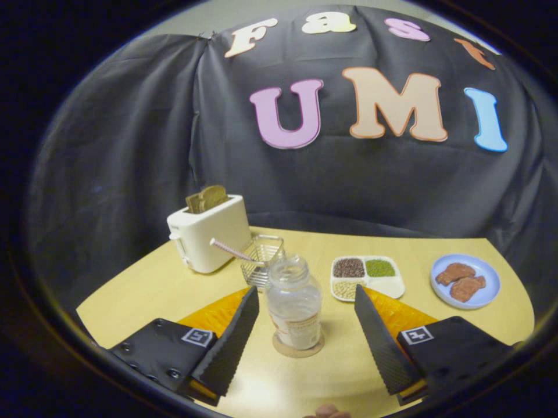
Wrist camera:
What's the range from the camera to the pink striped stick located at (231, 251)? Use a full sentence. The pink striped stick located at (231, 251) sits 31.9 cm from the camera.
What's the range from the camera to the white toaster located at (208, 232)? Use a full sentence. The white toaster located at (208, 232) sits 43.4 cm from the camera.
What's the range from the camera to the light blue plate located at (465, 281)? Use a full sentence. The light blue plate located at (465, 281) sits 22.9 cm from the camera.
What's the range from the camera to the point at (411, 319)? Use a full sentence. The point at (411, 319) sits 7.1 cm from the camera.
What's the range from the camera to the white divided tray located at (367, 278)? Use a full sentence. The white divided tray located at (367, 278) sits 33.3 cm from the camera.
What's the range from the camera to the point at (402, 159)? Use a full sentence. The point at (402, 159) sits 51.6 cm from the camera.
